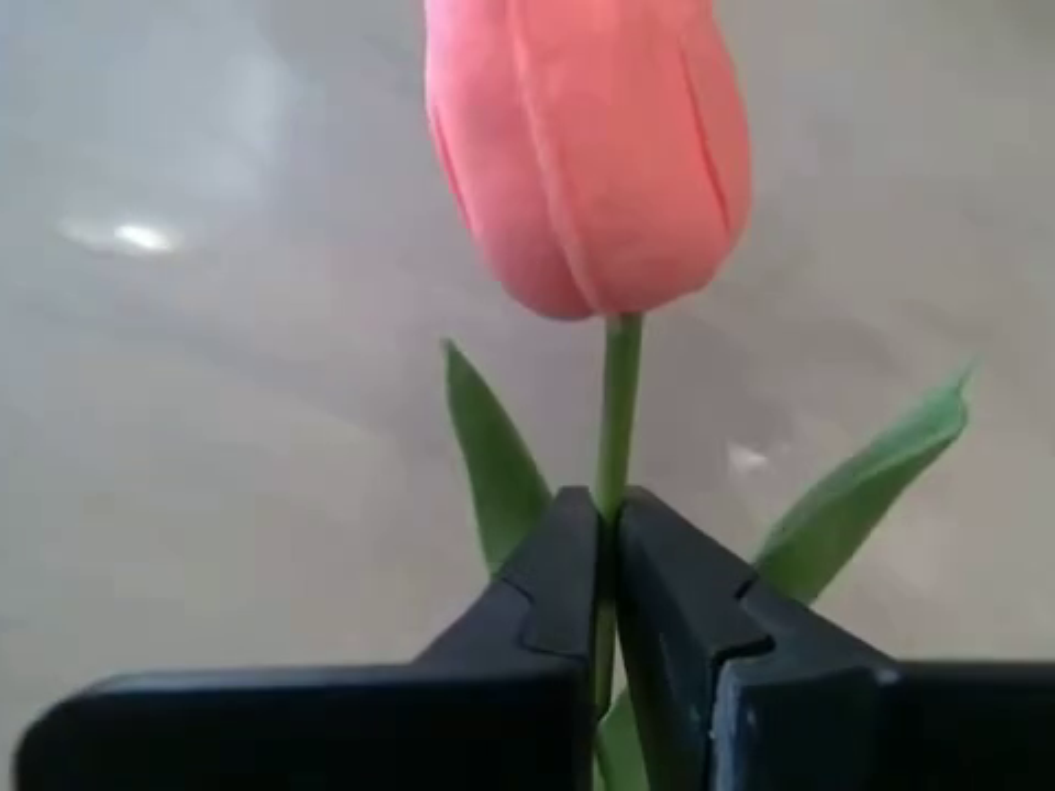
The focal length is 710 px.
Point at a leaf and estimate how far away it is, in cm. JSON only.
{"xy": [827, 526], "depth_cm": 14.8}
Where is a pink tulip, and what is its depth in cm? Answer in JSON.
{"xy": [587, 117], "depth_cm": 7.7}
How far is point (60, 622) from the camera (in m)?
0.177
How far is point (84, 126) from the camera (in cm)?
15.6
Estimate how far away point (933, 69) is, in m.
0.138
